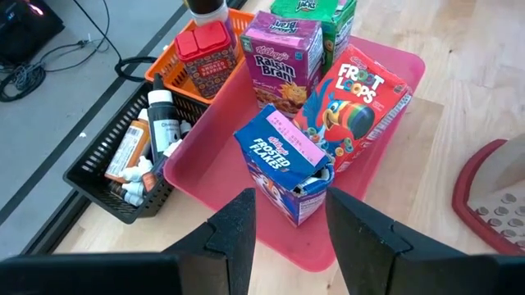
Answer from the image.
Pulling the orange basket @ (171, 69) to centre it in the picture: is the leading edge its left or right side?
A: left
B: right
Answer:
B
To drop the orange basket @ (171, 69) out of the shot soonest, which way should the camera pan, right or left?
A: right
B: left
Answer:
A
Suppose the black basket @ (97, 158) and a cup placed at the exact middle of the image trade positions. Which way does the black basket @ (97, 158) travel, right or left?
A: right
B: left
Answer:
A
